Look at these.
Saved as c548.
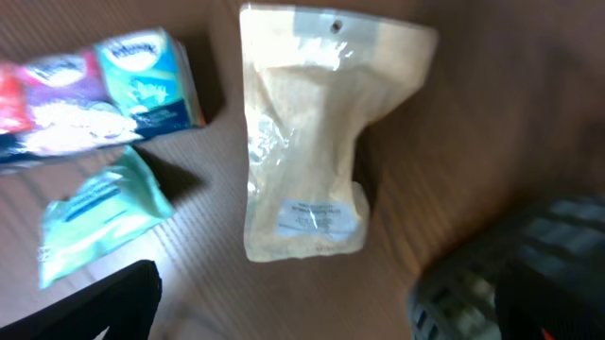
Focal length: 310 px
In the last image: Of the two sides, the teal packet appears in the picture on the left.
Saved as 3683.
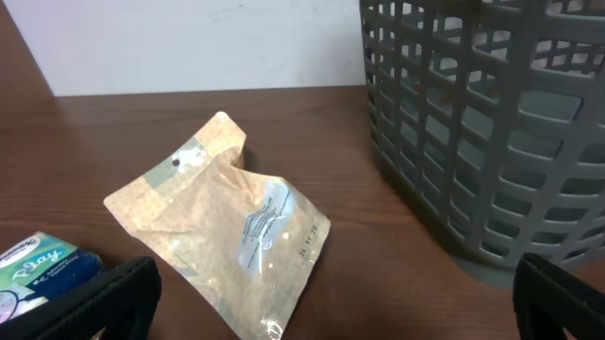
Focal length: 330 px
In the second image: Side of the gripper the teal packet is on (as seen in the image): left
